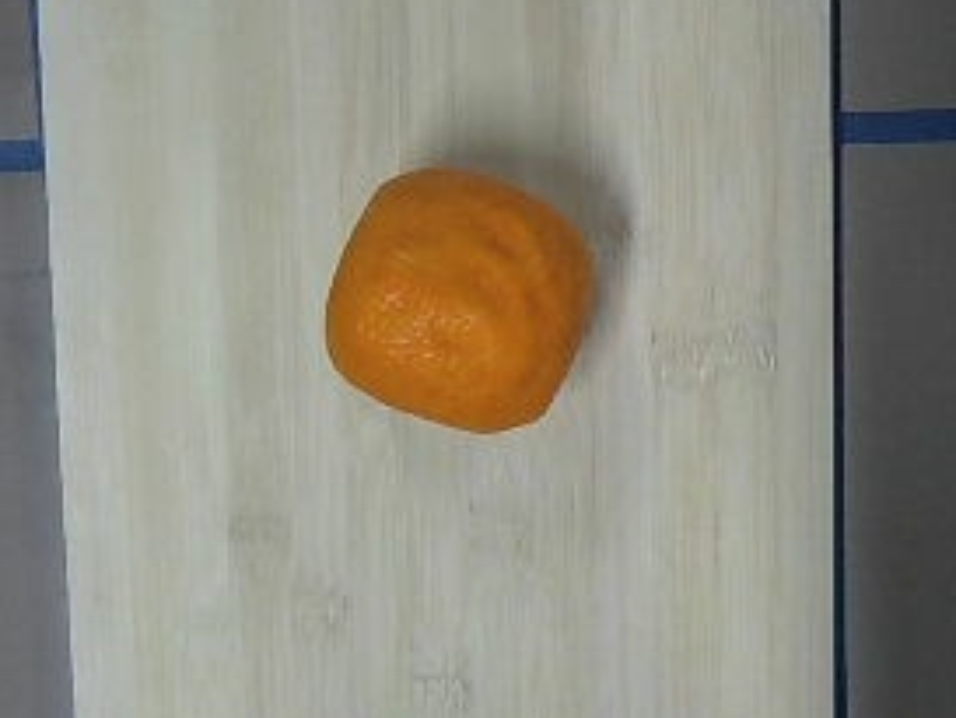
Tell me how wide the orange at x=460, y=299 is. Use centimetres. 7.0
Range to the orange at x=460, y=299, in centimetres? 43.0
